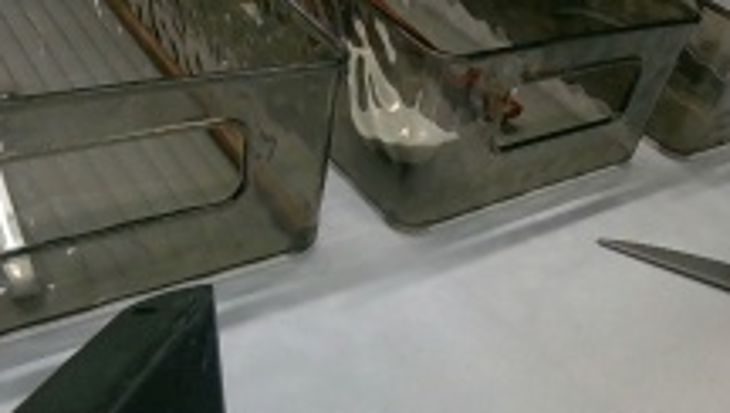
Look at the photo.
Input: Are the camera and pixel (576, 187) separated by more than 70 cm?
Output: no
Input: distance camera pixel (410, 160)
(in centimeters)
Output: 27.3 cm
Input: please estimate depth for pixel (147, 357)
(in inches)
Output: 3.1 in
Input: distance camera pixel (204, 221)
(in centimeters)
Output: 23.6 cm
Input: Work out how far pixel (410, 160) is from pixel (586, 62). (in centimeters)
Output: 8.1 cm
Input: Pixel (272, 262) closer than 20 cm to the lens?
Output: no
